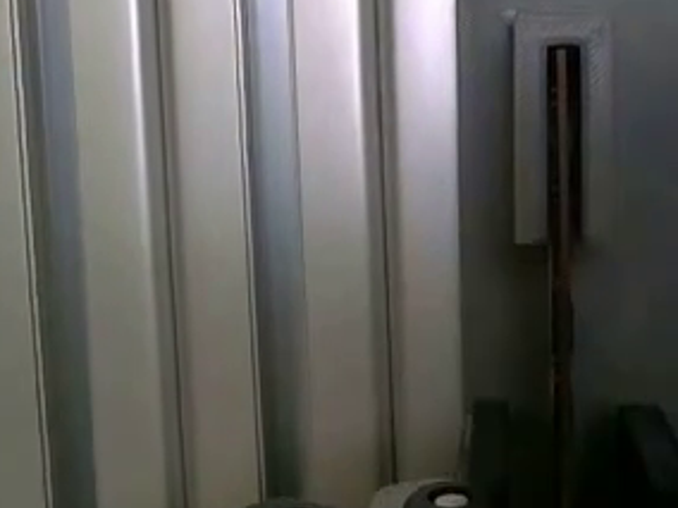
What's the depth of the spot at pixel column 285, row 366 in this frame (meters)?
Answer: About 0.180 meters from the camera.
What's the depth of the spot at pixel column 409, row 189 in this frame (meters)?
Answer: About 0.170 meters from the camera.
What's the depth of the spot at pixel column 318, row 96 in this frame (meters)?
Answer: About 0.170 meters from the camera.
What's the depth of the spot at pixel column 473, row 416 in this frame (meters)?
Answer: About 0.154 meters from the camera.
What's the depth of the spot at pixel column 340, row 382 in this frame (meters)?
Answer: About 0.179 meters from the camera.
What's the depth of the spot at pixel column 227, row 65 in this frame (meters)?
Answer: About 0.172 meters from the camera.
